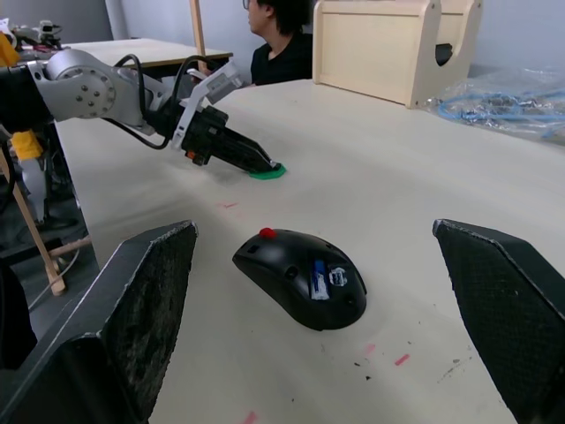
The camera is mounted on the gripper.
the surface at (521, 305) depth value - 2.6 inches
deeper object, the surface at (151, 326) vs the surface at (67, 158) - the surface at (67, 158)
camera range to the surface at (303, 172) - 16.6 inches
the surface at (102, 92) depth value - 13.9 inches
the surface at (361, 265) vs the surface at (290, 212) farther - the surface at (290, 212)
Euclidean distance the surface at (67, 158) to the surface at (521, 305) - 22.0 inches
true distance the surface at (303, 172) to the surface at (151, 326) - 14.3 inches
